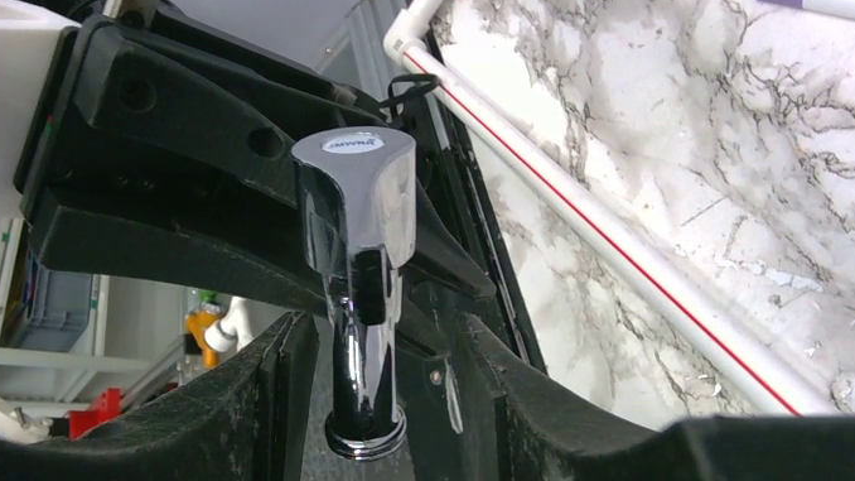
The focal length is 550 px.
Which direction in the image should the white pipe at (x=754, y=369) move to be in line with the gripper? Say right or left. Left
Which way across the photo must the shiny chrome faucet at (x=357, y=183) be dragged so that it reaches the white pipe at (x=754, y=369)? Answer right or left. Right
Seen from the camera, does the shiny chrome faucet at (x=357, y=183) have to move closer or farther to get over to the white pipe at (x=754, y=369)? Farther
